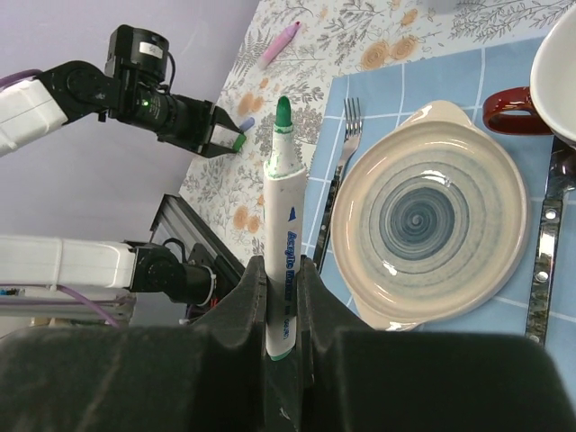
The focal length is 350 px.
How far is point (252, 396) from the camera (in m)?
0.072
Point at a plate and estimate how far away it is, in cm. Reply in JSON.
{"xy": [430, 216], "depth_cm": 32.4}
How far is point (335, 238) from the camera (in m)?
0.384
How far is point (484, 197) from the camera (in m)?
0.292
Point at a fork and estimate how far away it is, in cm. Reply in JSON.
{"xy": [353, 134], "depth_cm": 42.5}
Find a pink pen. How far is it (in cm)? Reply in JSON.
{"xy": [284, 38], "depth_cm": 58.1}
